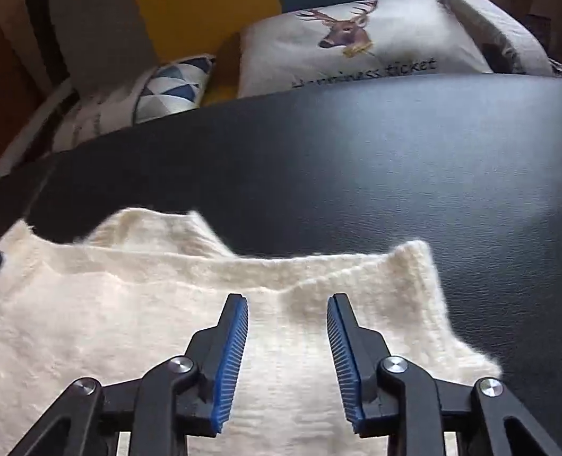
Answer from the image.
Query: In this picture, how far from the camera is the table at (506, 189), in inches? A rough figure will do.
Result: 8
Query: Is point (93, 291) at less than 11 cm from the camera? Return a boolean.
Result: False
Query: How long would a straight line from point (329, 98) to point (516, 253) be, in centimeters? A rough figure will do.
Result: 24
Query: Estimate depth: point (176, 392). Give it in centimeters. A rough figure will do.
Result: 7
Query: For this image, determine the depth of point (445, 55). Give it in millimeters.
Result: 494
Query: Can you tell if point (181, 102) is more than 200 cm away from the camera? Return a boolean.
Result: False
